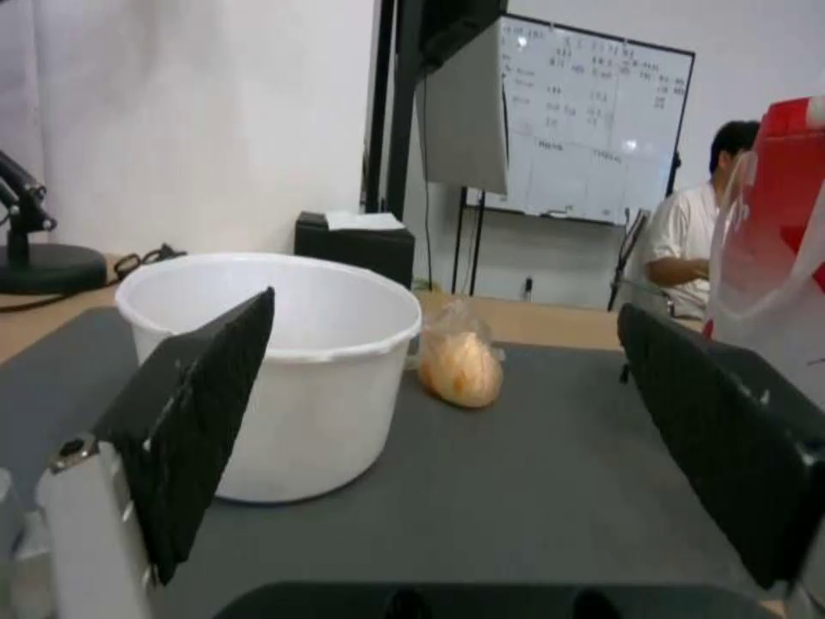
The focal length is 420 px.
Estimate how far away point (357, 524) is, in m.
0.281
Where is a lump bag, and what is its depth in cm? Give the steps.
Pixel: (461, 365)
Opposite edges: (426, 386), (488, 338)
Size in pixels = √((488 − 426)² + (386 − 338)²) = 78 px
Actual size ≈ 8.1 cm
Depth = focal length × actual size / size in pixels = 420 × 8.1 / 78 = 43.6 cm
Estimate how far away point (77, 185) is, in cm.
71.4
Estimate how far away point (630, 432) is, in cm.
44.9
